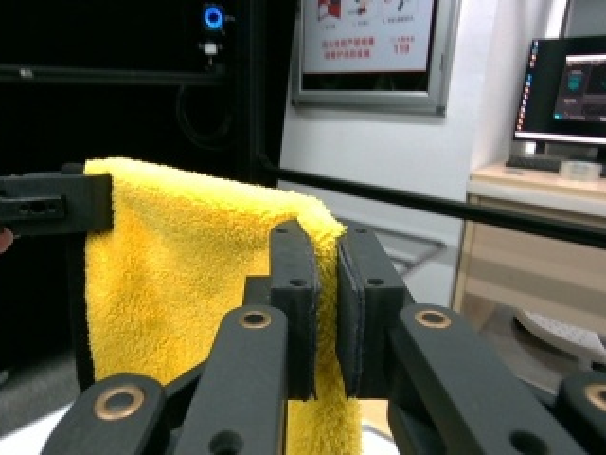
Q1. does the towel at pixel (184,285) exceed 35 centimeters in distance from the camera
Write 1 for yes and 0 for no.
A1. 0

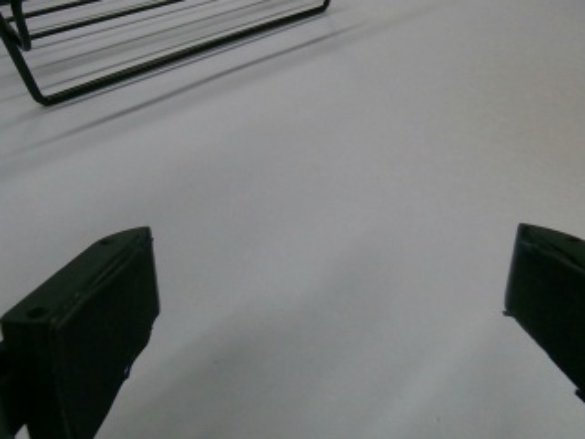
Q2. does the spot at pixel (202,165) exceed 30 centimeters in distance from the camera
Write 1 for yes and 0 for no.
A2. 0

